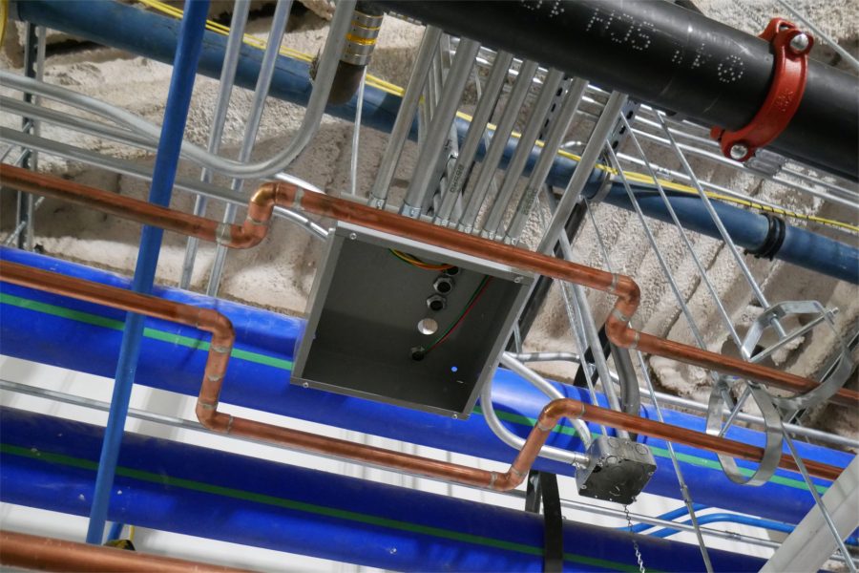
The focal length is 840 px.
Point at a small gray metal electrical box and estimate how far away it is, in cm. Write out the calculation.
Location: (394, 329)
Opposite edges: (308, 320), (513, 324)
Span in pixels = √((513 − 308)² + (324 − 320)²) = 205 px
Actual span ≈ 30.6 cm
Depth = focal length × actual span / span in pixels = 840 × 30.6 / 205 = 125.4 cm
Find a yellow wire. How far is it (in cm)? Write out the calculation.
Location: (419, 263)
Opposite edges: (390, 251), (450, 267)
Span in pixels = √((450 − 390)² + (267 − 251)²) = 62 px
Actual span ≈ 8.6 cm
Depth = focal length × actual span / span in pixels = 840 × 8.6 / 62 = 116.5 cm
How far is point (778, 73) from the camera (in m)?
0.915
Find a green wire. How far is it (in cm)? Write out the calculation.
Location: (461, 313)
Opposite edges: (428, 351), (489, 277)
Span in pixels = √((489 − 428)² + (351 − 277)²) = 96 px
Actual span ≈ 14.0 cm
Depth = focal length × actual span / span in pixels = 840 × 14.0 / 96 = 122.5 cm
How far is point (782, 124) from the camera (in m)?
0.927
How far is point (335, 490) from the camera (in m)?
1.489
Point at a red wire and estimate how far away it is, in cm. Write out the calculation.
Location: (463, 314)
Opposite edges: (428, 351), (492, 277)
Span in pixels = √((492 − 428)² + (351 − 277)²) = 98 px
Actual span ≈ 14.1 cm
Depth = focal length × actual span / span in pixels = 840 × 14.1 / 98 = 120.9 cm
